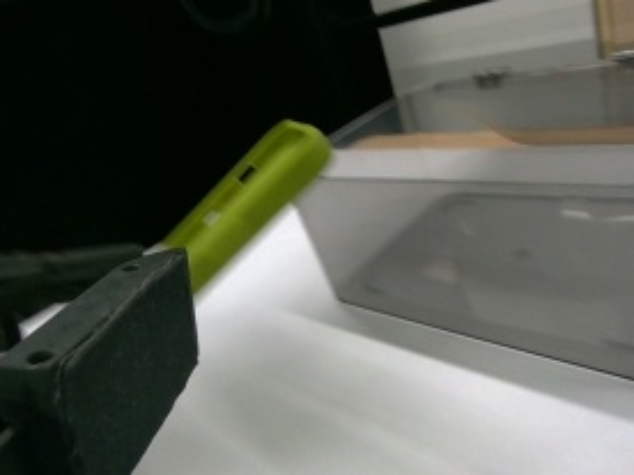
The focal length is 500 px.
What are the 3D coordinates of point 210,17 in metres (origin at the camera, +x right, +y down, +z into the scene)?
(-0.293, -0.617, 1.428)

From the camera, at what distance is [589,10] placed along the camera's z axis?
1225 millimetres

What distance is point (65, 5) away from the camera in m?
1.208

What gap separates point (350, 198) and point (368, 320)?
87mm

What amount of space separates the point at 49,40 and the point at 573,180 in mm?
1229

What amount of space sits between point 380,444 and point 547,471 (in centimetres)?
7.5

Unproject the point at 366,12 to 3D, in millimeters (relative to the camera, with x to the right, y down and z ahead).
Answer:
(146, -652, 1430)

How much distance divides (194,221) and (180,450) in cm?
12.5

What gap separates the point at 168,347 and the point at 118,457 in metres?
0.019

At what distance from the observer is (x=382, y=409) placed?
0.247 m

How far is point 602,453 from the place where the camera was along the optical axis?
0.182 metres

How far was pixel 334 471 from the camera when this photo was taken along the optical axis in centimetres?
22.5

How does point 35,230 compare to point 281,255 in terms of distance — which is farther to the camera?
point 35,230

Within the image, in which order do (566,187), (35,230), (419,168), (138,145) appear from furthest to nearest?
1. (138,145)
2. (35,230)
3. (419,168)
4. (566,187)

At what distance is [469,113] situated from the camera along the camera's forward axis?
0.390 m

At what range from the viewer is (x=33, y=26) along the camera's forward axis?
117.7 cm

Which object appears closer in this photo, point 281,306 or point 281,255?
point 281,306

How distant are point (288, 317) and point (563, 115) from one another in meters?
0.240

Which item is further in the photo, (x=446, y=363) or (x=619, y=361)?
(x=446, y=363)

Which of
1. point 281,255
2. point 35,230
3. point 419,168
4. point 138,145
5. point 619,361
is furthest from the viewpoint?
point 138,145

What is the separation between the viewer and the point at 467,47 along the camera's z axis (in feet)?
5.005

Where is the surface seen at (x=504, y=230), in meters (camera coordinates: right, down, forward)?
(0.082, -0.003, 0.210)

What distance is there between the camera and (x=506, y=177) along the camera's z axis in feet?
1.346
